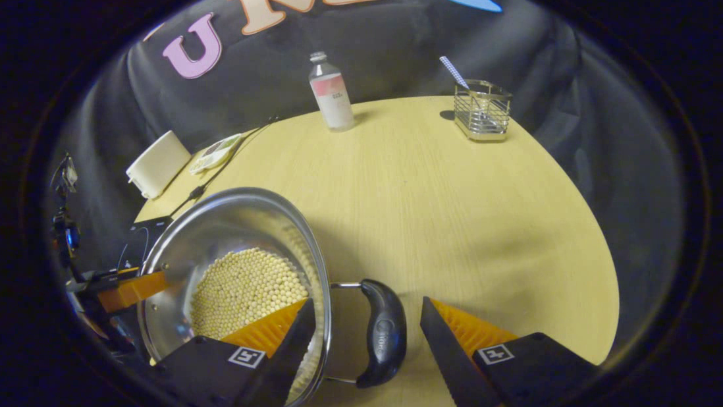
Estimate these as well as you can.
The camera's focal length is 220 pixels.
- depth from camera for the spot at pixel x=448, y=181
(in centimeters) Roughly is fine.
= 26
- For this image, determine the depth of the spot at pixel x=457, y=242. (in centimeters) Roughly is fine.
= 20
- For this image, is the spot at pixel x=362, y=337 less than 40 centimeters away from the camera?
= yes
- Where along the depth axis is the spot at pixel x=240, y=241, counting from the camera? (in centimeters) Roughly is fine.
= 23
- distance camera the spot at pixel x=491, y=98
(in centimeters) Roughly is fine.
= 24
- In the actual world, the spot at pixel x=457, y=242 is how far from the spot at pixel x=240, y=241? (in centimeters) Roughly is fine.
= 25
